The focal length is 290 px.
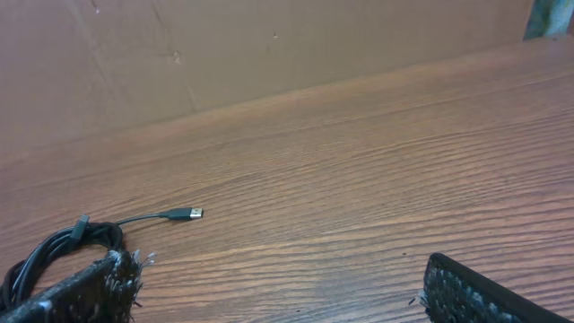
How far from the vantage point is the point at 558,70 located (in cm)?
44.5

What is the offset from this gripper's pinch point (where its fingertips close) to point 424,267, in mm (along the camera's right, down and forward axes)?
(115, 53, 142)

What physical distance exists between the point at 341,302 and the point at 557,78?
471mm

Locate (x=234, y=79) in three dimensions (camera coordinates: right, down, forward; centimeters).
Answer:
(-9.9, -16.0, 58.0)

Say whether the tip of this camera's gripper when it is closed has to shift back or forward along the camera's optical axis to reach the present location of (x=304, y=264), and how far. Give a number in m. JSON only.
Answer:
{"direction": "forward", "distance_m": 0.168}

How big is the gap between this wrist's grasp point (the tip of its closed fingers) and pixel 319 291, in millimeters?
165

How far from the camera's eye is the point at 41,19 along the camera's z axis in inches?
19.79

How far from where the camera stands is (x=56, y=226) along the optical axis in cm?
38.8

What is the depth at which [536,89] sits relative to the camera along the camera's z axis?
0.415 meters

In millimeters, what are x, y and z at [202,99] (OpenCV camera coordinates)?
(-169, -125, 599)

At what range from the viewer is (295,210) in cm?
32.0

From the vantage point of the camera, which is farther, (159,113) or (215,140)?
(159,113)

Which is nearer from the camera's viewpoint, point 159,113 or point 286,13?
point 286,13

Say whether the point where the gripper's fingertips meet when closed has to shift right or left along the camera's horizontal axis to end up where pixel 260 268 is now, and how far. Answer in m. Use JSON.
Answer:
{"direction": "left", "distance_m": 0.022}

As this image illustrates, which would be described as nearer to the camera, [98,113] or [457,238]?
[457,238]

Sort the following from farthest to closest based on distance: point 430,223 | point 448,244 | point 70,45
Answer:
point 70,45, point 430,223, point 448,244

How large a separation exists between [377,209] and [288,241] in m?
0.096

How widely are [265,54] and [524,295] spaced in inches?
19.90

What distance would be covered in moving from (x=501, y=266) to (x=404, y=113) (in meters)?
0.261

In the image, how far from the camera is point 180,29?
0.524 metres

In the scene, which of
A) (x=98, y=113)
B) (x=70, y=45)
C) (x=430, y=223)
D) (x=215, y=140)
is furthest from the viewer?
(x=98, y=113)

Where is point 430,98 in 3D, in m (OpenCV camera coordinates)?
(0.230, -0.097, 0.457)

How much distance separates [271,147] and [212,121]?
17.8 centimetres

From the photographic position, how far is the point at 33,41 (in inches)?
20.55

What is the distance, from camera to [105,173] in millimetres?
478

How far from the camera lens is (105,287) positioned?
0.078m

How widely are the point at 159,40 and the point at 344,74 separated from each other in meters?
0.359
